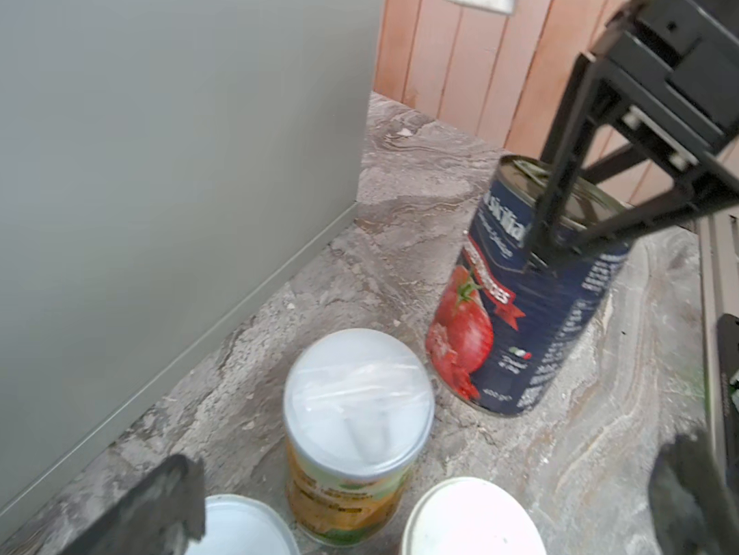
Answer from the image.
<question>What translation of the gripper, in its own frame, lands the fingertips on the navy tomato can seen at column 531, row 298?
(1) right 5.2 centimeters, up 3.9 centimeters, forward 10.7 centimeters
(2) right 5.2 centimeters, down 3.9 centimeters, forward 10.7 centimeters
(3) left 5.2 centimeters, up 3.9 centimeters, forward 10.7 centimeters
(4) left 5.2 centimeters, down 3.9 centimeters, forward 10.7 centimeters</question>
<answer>(2) right 5.2 centimeters, down 3.9 centimeters, forward 10.7 centimeters</answer>
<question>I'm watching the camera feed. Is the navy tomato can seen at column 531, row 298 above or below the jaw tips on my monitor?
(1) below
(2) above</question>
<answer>(2) above</answer>
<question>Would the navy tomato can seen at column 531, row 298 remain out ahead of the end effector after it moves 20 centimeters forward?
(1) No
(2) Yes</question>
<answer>(1) No</answer>
